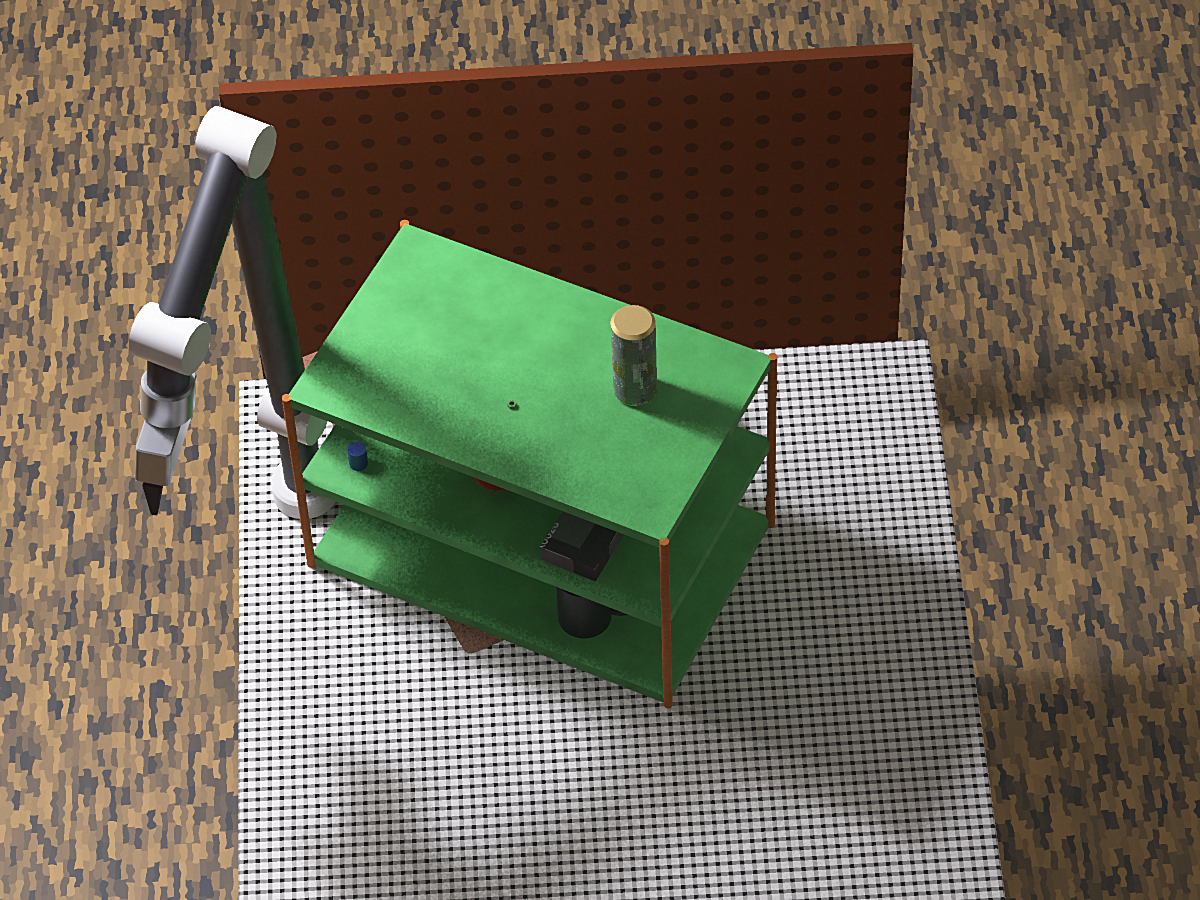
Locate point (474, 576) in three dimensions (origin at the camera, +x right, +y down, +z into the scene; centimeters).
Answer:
(-15.9, 16.1, 488.1)

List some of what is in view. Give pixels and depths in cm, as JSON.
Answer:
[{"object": "can", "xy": [634, 355], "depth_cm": 454.0}, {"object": "cap", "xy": [357, 456], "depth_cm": 475.7}]

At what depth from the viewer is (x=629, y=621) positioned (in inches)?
190.27

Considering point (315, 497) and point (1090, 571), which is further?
point (1090, 571)

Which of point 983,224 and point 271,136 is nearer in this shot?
point 271,136

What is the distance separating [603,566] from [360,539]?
39.6 centimetres

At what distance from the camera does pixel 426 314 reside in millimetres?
4717

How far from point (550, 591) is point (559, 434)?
33.0 centimetres

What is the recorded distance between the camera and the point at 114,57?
6.384 m

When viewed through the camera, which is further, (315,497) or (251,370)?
(251,370)

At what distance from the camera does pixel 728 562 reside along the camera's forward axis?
4.883 metres

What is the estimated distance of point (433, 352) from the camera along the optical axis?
4681 millimetres

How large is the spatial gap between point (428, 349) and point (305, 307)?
0.896 m

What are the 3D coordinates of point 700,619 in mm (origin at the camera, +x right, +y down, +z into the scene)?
(126, 213, 4832)

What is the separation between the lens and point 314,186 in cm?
534.1

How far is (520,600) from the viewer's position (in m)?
4.857

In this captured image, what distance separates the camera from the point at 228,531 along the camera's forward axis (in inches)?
227.92

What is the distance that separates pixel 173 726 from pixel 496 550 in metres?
1.045
